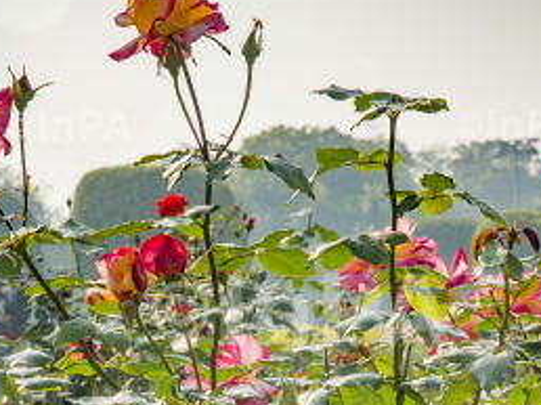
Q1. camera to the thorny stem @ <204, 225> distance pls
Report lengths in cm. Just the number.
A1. 118.0

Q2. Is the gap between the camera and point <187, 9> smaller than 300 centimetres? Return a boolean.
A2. True

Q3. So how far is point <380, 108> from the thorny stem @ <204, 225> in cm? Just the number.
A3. 21.1

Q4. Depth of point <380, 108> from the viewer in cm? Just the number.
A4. 111.7

